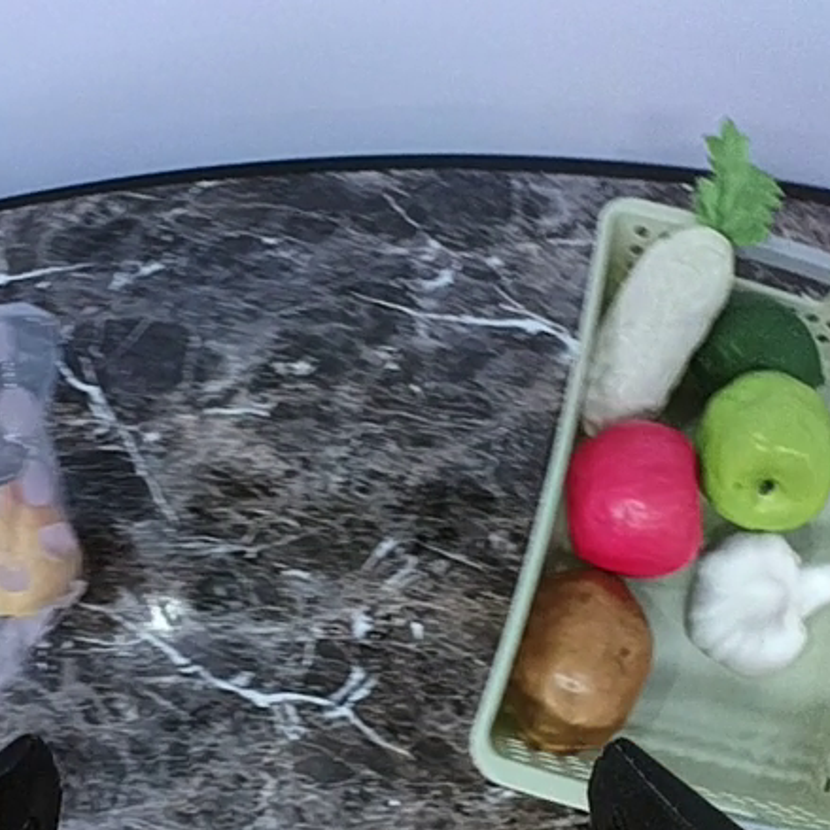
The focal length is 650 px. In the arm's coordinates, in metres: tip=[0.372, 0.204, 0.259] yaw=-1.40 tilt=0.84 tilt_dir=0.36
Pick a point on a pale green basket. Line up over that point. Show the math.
Pale green basket: pixel (804, 751)
Where the gripper would land: (426, 719)
Error right in the image ≈ 0.211 m
Error up in the image ≈ -0.042 m
Image right, in the arm's axes = (cos(yaw), sin(yaw)) = (cos(-1.40), sin(-1.40)) = (0.170, -0.985)
Image up, in the arm's axes = (-sin(yaw), cos(yaw)) = (0.985, 0.170)
Move = error right * image right + error up * image up = 0.211 * (0.170, -0.985) + (-0.042) * (0.985, 0.170) = (-0.006, -0.215) m
Target = tip + move = (0.372, 0.204) + (-0.006, -0.215) = (0.366, -0.011) m
Length of the move = sqrt((-0.006)^2 + (-0.215)^2) = 0.215 m
Lined up before the move (within 0.02 m)? 0.215 >= 0.02, so no
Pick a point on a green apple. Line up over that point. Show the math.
Green apple: pixel (766, 433)
Where the gripper would land: (426, 719)
Error right in the image ≈ 0.169 m
Error up in the image ≈ 0.112 m
Image right, in the arm's axes = (cos(yaw), sin(yaw)) = (cos(-1.40), sin(-1.40)) = (0.170, -0.985)
Image up, in the arm's axes = (-sin(yaw), cos(yaw)) = (0.985, 0.170)
Move = error right * image right + error up * image up = 0.169 * (0.170, -0.985) + 0.112 * (0.985, 0.170) = (0.139, -0.147) m
Target = tip + move = (0.372, 0.204) + (0.139, -0.147) = (0.511, 0.057) m
Length of the move = sqrt(0.139^2 + (-0.147)^2) = 0.202 m
Lined up before the move (within 0.02 m)? 0.202 >= 0.02, so no
